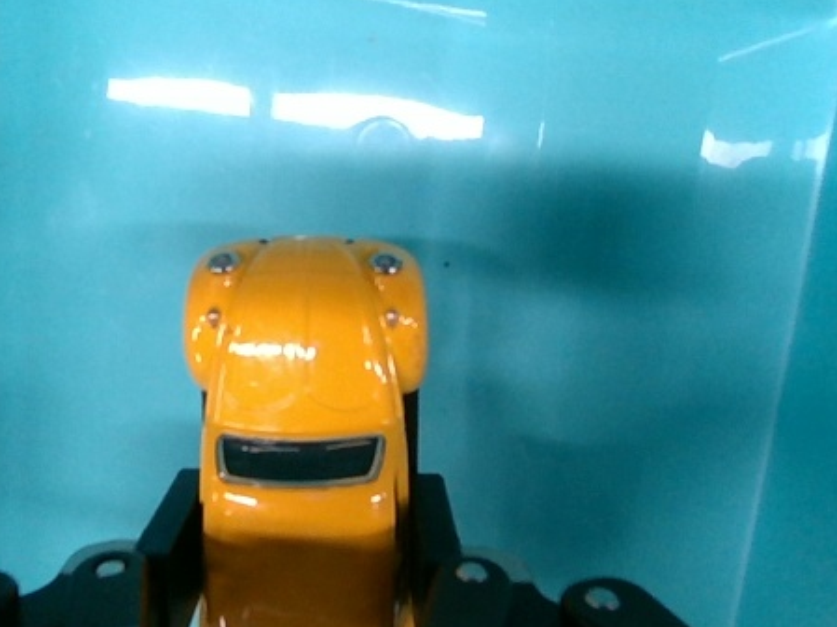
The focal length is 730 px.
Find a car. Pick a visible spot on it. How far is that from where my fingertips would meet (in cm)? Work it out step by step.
Where the fingertips would meet: pixel (309, 538), depth: about 16.4 cm
Car: pixel (304, 327), depth: about 12.8 cm
Ahead = object depth - fingertip depth = 12.8 - 16.4 = -3.6 cm
Right of the fingertips: about 0.2 cm
Down from the fingertips: about -5.1 cm
Distance = sqrt(ahead^2 + right^2 + down^2) = sqrt((-3.6)^2 + 0.2^2 + (-5.1)^2) = 6.2 cm
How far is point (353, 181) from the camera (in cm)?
19.1
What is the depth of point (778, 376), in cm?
18.5
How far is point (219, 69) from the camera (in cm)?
19.0
